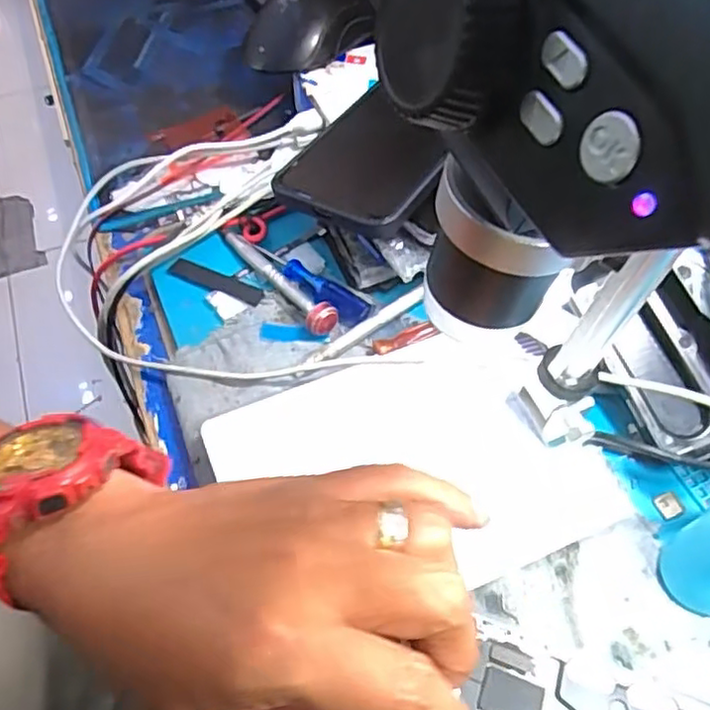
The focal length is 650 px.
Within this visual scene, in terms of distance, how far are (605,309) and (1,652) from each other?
0.46m

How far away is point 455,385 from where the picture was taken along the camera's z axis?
32.2 centimetres

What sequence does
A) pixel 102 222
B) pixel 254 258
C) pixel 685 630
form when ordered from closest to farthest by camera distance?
pixel 685 630, pixel 254 258, pixel 102 222

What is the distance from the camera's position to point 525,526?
0.29 meters

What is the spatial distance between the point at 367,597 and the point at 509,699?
92 mm

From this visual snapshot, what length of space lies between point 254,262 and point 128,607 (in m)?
0.22

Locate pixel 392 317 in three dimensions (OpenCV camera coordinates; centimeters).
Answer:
(2.1, -2.1, 35.6)

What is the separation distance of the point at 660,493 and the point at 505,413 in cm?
8.2

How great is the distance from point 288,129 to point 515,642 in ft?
1.05

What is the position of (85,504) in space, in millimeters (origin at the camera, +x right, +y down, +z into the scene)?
(-95, 53, 228)

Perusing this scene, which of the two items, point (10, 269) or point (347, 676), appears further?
point (10, 269)

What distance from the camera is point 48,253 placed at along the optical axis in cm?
149.6

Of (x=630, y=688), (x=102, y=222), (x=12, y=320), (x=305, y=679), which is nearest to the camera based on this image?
(x=305, y=679)

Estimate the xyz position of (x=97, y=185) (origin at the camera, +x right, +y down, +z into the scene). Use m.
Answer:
(-0.167, -0.110, 0.422)

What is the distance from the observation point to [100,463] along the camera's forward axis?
0.758ft

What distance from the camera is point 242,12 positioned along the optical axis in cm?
53.7

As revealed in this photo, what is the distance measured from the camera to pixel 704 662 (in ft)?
0.86

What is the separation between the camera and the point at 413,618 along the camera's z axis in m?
0.19

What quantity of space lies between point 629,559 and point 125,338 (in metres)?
0.28

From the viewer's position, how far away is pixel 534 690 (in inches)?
9.52

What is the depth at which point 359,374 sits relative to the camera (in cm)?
32.6

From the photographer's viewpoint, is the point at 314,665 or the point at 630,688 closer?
the point at 314,665

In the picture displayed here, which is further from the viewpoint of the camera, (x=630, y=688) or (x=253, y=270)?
(x=253, y=270)
